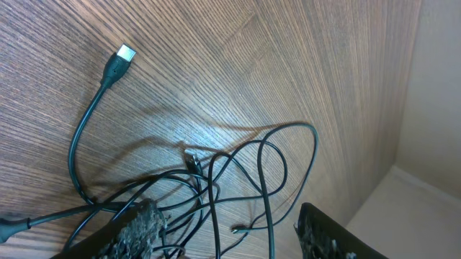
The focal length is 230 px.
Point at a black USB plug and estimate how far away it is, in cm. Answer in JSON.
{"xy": [117, 65], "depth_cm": 14.1}
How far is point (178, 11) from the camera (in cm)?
15.2
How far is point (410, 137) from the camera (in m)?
0.688
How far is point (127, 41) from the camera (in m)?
0.141
